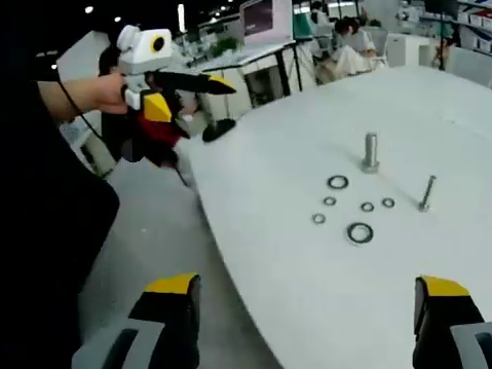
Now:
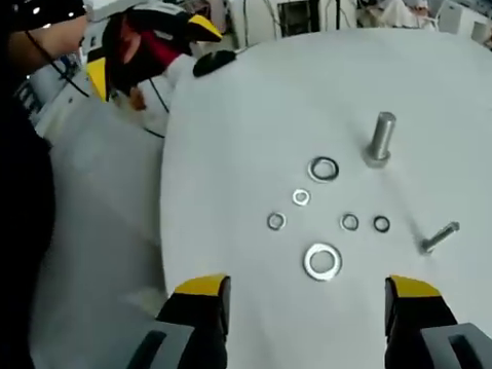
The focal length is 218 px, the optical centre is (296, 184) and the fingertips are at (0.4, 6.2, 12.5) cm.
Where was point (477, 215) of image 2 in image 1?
[456, 182]
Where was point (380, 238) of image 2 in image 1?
[391, 210]
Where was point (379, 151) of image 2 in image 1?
[371, 160]
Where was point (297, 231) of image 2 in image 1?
[335, 220]
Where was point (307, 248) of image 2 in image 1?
[346, 228]
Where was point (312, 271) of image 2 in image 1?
[354, 240]
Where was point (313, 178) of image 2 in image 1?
[333, 189]
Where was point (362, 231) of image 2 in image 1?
[377, 210]
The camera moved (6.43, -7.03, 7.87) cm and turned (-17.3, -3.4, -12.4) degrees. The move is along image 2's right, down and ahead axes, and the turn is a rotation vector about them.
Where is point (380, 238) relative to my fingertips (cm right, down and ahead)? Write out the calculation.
Match in image 1: (391, 210)
Lens distortion: small
Without the rotation = (391, 210) rotated by (17.3, 3.4, 12.4) degrees = (405, 166)
Parallax in y = 166 - 238 = -72 px
Pixels from centre = 166 - 184 = -18 px
Depth = (focal length · move down - pixels from centre · move ahead) / parallax = (218 · (-7.03) - (-18) · 7.87) / (-72) = (-1532.54 - (-141.66)) / (-72) = -1390.88 / (-72) = 19.3 cm
Right of the camera ≈ 8.0 cm
Down from the camera ≈ 5.2 cm
From the fingertips = (right, down, depth) - fingertips = (8.0, 5.2, 19.3) - (0.4, 6.2, 12.5) = (7.6, -1.0, 6.8) cm
Between the fingers? no
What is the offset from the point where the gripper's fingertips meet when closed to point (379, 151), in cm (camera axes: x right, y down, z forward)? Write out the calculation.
Match in image 1: (371, 160)
Lens distortion: small
Without the rotation = (371, 160) rotated by (17.3, 3.4, 12.4) degrees = (403, 109)
Parallax in y = 109 - 151 = -42 px
Pixels from centre = 109 - 184 = -75 px
Depth = (focal length · move down - pixels from centre · move ahead) / parallax = (218 · (-7.03) - (-75) · 7.87) / (-42) = (-1532.54 - (-590.25)) / (-42) = -942.29 / (-42) = 22.4 cm
Right of the camera ≈ 9.0 cm
Down from the camera ≈ -3.6 cm
From the fingertips = (right, down, depth) - fingertips = (9.0, -3.6, 22.4) - (0.4, 6.2, 12.5) = (8.6, -9.8, 9.9) cm
Between the fingers? no
